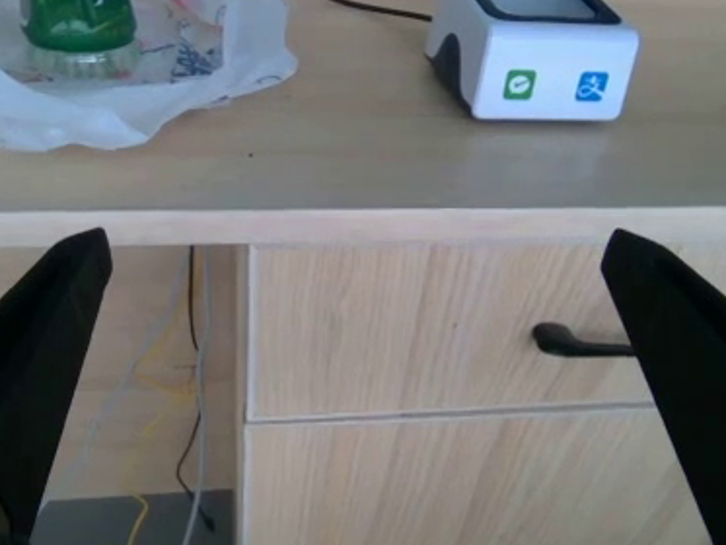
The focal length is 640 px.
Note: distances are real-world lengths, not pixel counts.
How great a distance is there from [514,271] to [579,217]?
4.4 cm

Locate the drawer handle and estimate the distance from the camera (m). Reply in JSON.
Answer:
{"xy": [555, 337], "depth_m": 0.377}

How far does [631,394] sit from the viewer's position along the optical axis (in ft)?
1.447

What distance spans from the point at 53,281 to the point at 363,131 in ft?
0.883

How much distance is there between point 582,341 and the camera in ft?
1.256

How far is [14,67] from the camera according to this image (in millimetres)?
354

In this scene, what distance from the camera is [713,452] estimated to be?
9.7 cm

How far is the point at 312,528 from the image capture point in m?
0.460

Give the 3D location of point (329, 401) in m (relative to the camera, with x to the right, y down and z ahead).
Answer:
(-0.021, 0.079, 0.390)

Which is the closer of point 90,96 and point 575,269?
point 90,96

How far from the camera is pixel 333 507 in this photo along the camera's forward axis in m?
0.448

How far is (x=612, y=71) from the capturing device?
38.7 centimetres

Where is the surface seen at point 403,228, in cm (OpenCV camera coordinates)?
(1.9, -2.1, 31.5)

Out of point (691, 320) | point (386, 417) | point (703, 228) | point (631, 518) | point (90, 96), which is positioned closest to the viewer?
point (691, 320)

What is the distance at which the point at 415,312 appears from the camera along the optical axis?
14.07 inches

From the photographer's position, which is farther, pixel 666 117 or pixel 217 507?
pixel 217 507

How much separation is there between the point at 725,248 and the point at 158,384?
78.3 centimetres

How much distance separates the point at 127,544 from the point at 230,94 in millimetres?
933
